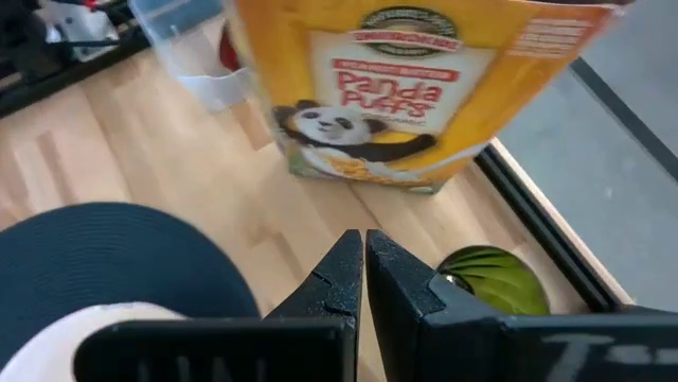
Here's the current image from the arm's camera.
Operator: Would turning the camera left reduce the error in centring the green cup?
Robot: No
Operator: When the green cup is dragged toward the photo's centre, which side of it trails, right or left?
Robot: Right
